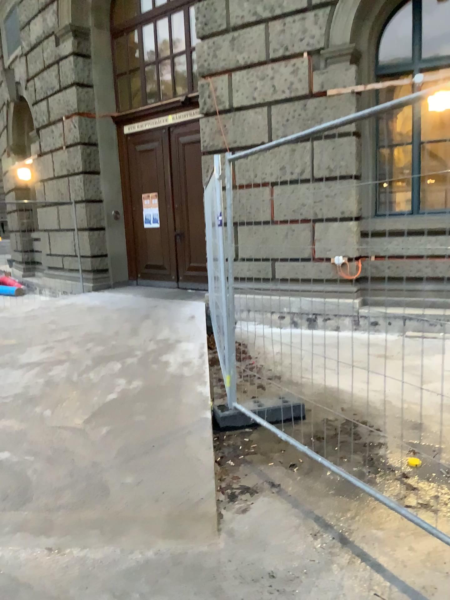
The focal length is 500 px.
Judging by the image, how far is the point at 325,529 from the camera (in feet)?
7.84

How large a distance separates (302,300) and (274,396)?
109cm

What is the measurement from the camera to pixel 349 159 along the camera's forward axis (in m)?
2.38

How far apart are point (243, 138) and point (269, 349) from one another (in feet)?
4.56

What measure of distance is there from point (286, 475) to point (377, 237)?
5.00ft

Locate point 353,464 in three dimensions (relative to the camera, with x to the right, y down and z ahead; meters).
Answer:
(0.73, 0.96, 2.80)

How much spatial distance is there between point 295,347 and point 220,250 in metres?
1.01

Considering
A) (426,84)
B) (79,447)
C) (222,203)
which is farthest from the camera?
(222,203)

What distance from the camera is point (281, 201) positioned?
2.93 m

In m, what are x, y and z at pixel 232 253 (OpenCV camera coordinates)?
(0.06, -0.29, 3.54)

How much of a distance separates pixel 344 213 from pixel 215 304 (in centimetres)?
152

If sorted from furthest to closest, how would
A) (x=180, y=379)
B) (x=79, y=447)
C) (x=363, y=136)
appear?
(x=180, y=379) → (x=79, y=447) → (x=363, y=136)

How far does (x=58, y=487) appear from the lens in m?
2.77

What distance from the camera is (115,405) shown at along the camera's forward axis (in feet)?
12.7

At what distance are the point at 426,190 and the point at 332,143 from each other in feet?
2.04

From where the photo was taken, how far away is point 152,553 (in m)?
2.23

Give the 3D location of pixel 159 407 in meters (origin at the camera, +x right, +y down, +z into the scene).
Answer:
(-0.50, 0.88, 3.82)

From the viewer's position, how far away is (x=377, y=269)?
2312mm

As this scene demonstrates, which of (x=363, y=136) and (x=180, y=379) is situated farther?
(x=180, y=379)

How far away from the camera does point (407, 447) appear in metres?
3.19

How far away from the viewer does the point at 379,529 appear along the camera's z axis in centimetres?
237

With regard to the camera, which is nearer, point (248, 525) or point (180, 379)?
point (248, 525)

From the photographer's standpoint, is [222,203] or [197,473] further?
[222,203]
